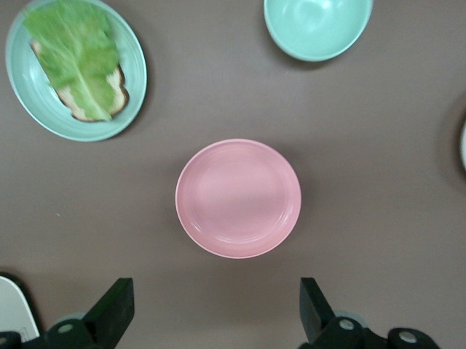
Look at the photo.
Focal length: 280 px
Q: On screen, is the mint-green bowl seen at (313,30) positioned down or up compared with the pink plate seen at (238,192)?
A: up
Q: To get to the pink plate seen at (238,192), must the mint-green bowl seen at (313,30) move right or left in the picture?
A: left
Q: Are the gripper's fingertips right or left of the green plate seen at (38,97) from this viewpoint?
A: right
Q: To drag the green plate seen at (38,97) across to the pink plate seen at (238,192), does it go up or down in the image?
A: down
